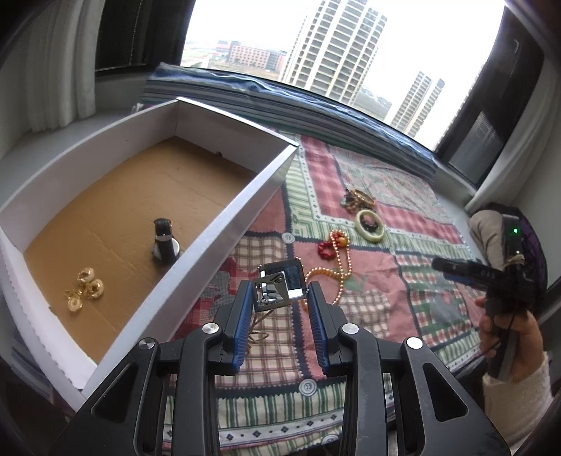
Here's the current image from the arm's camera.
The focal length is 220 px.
Which lies at the greater depth: the spot at pixel (166, 96) or the spot at pixel (164, 117)? Answer in JSON.
Answer:
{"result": "spot at pixel (166, 96)"}
What is the Euclidean distance between the spot at pixel (165, 374) and the spot at pixel (218, 261)? Report lengths in cm. Answer in JSON.
Answer:
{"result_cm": 22.1}
From where this photo was taken, how far away is the spot at pixel (365, 291)? Report lengths in cm. Answer in JSON.
Answer:
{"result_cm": 34.4}
I need to know: is the spot at pixel (165, 374) nearer the camera than the spot at pixel (218, 261) is? Answer in JSON.
Answer:
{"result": true}
How far off is the spot at pixel (164, 117) from the spot at pixel (166, 96)? Report lengths in cm. Answer in JSON.
Answer:
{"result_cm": 22.5}
dist the spot at pixel (365, 291) to the spot at pixel (283, 398)? Report lengths in cm. Answer in JSON.
Answer:
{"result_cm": 22.5}
How far does the spot at pixel (252, 259) lie from the point of view of this shot? Report lengths in cm. Answer in JSON.
Answer:
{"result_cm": 31.9}
Tell me the distance from the camera to the spot at pixel (283, 398). Report lengths in cm. Answer in JSON.
Answer:
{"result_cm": 19.5}
